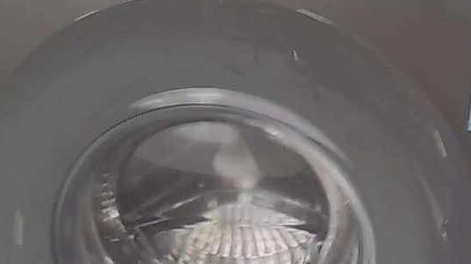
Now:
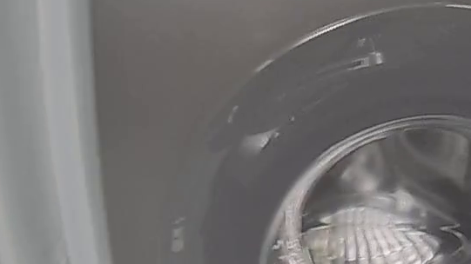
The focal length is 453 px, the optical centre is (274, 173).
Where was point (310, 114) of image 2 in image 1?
[66, 108]
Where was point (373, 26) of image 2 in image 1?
[107, 21]
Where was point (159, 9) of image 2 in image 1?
out of view
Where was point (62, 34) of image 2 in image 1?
out of view
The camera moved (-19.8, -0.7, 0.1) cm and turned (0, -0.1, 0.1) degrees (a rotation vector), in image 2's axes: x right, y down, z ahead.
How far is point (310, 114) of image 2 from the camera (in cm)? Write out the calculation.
Same point in image 1: (66, 108)
Lens distortion: too large to triangulate
Depth by eye ≈ 34.9 cm
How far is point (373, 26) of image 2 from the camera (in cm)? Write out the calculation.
Same point in image 1: (107, 21)
Lens distortion: too large to triangulate
Depth by eye ≈ 32.0 cm
